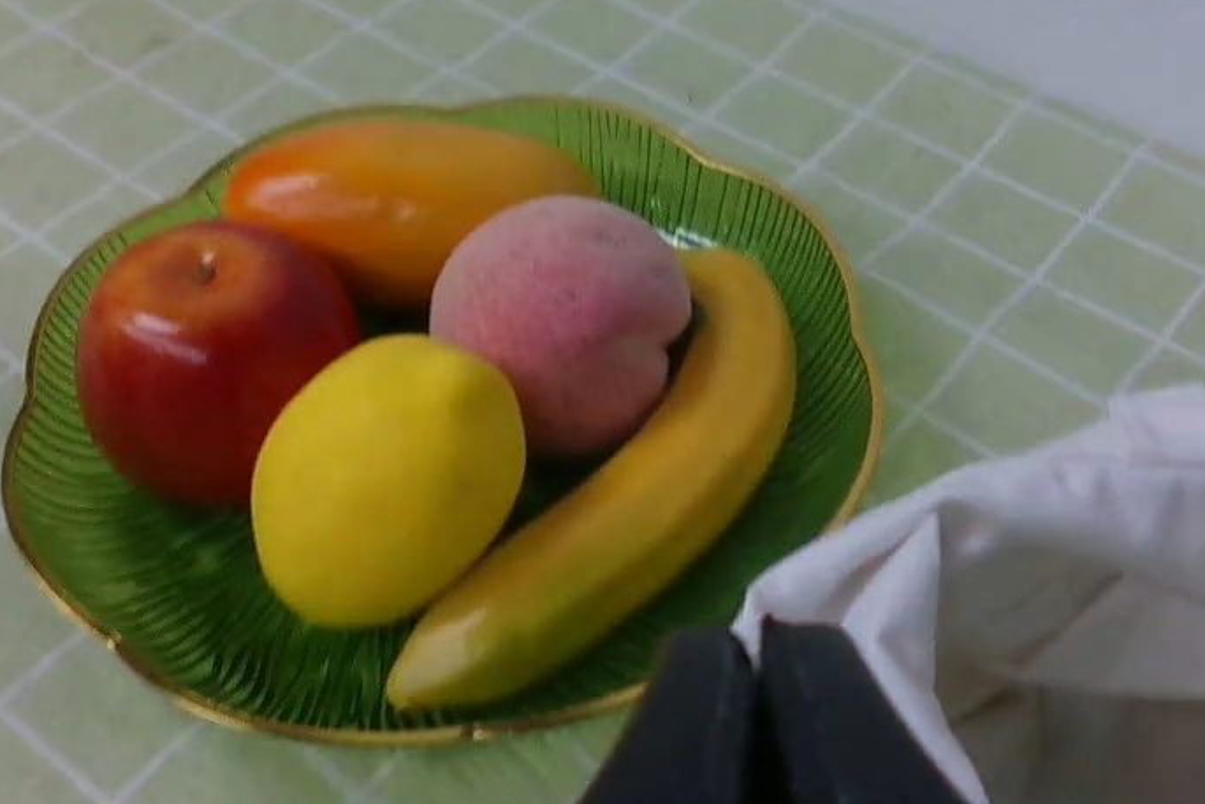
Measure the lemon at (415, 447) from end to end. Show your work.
True span ≈ 8.1 cm
Endpoints: (274, 590), (495, 368)
Span in the image = √((495 − 274)² + (590 − 368)²) = 313 px
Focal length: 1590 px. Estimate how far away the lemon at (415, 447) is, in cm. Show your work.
Depth = focal length × true span ÷ span in the image = 1590 × 8.1 ÷ 313 = 41.1 cm
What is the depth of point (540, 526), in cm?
43.4
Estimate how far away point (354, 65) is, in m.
0.660
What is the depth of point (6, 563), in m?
0.472
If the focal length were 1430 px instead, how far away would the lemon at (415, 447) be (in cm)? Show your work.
Depth = focal length × true span ÷ span in the image = 1430 × 8.1 ÷ 313 = 37.0 cm
